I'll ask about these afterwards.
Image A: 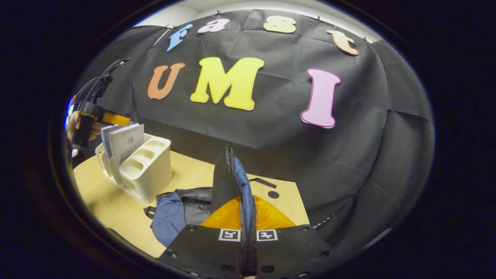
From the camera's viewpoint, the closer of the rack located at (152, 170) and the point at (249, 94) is the rack located at (152, 170).
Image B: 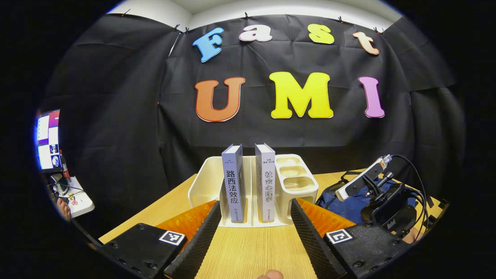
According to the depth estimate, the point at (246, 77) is 735 millimeters from the camera.
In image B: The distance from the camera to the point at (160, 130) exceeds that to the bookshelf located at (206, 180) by 343 millimeters.
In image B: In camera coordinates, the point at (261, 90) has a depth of 730 millimeters.
